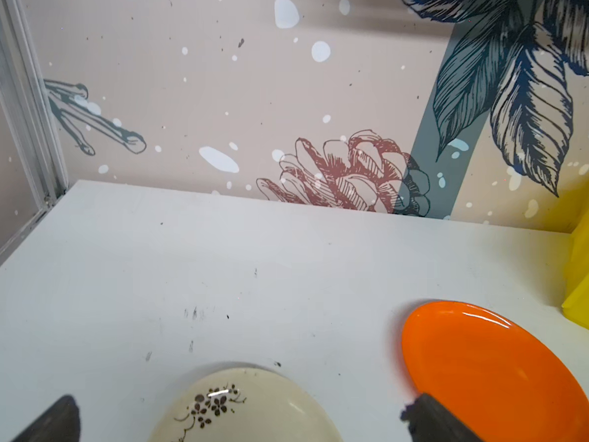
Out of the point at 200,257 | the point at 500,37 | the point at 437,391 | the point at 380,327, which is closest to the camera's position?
the point at 437,391

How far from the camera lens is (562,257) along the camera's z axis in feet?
1.71

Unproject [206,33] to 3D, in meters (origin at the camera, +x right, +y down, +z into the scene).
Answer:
(-0.113, -0.222, 0.407)

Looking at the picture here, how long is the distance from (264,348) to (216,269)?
4.36 inches

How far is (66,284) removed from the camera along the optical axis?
0.33 metres

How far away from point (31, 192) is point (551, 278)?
73.7 centimetres

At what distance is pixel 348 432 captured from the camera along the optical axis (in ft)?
0.94

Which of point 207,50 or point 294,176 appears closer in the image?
point 207,50

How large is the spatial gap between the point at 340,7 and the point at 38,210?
0.52 m

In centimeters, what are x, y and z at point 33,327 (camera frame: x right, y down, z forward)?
(-25.6, 9.7, 29.0)

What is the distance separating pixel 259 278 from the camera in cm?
39.3

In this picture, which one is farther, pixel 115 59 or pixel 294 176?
pixel 294 176

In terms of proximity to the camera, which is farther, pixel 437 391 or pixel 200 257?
pixel 200 257

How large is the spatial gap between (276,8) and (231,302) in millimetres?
327

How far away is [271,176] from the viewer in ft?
1.70

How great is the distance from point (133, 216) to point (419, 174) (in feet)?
1.38

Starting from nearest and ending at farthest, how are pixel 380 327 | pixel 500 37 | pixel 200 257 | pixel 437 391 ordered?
pixel 437 391 < pixel 380 327 < pixel 200 257 < pixel 500 37

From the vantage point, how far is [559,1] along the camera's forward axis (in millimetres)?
426

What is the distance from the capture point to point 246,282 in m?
0.38

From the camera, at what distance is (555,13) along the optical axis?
43.3cm

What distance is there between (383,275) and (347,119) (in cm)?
20.4

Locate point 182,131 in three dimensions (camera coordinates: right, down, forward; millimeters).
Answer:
(-166, -123, 470)

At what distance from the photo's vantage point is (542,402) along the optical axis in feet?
1.10
